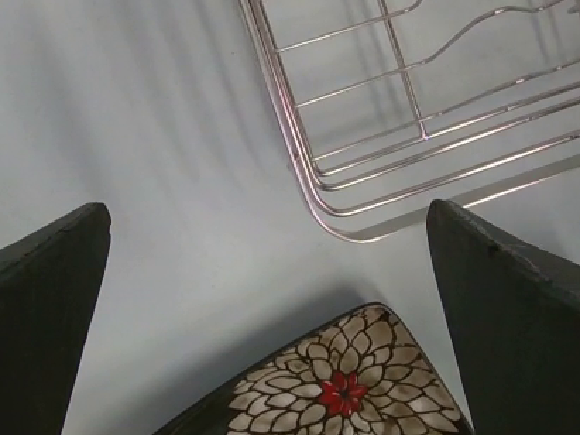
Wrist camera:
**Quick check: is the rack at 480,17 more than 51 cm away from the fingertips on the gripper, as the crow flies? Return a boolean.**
False

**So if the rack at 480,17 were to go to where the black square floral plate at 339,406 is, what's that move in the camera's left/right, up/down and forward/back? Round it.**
8 cm to the left, 23 cm down, 0 cm forward.

